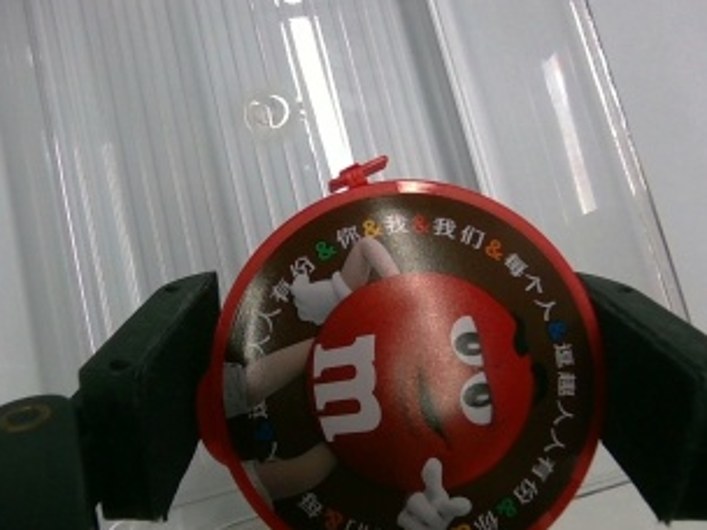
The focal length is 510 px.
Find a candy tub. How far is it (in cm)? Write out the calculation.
Pixel: (403, 373)
Edge pixels: (224, 311), (594, 444)
Apparent size = sqrt((594 - 224)^2 + (444 - 311)^2) = 393 px
Real size ≈ 6.1 cm
Distance from the camera = focal length * real size / apparent size = 510 * 6.1 / 393 = 7.9 cm
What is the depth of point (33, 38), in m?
0.18
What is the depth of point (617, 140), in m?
0.20
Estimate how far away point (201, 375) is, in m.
0.08
